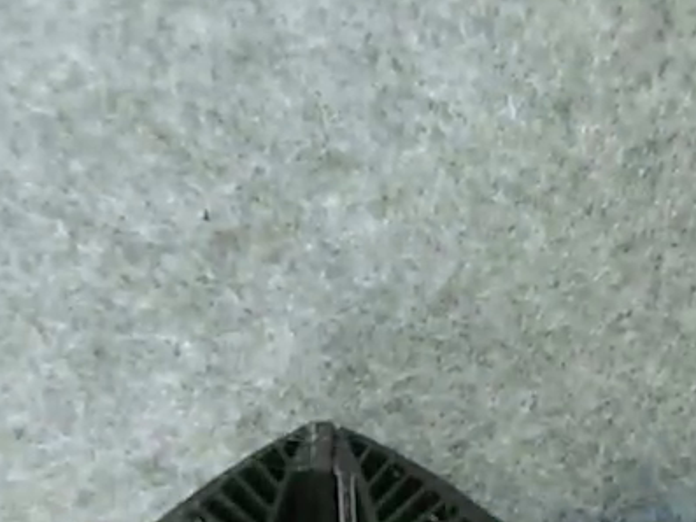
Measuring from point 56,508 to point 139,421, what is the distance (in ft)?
0.062

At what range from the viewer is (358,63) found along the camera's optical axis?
12.8 centimetres

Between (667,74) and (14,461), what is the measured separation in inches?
4.79

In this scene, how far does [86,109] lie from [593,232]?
8.3 cm

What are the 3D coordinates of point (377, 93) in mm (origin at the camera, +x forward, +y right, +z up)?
(129, 5, 26)

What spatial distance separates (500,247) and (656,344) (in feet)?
0.103

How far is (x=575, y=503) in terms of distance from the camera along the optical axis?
0.132m

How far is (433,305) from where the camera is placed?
13.0cm

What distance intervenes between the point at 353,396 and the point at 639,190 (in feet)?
0.191

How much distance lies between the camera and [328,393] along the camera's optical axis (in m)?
0.129

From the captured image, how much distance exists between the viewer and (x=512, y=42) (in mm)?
130

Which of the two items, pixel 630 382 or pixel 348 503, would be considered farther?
pixel 630 382

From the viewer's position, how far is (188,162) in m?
0.127

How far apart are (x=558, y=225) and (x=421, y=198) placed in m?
0.023

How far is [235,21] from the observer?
0.416 feet

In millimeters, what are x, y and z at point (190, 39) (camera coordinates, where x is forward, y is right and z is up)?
(126, -24, 34)

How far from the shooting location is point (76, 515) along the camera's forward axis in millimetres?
126

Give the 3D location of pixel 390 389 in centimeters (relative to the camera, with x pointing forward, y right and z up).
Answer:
(12.9, 0.7, -2.1)

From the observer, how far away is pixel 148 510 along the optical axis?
0.127 m
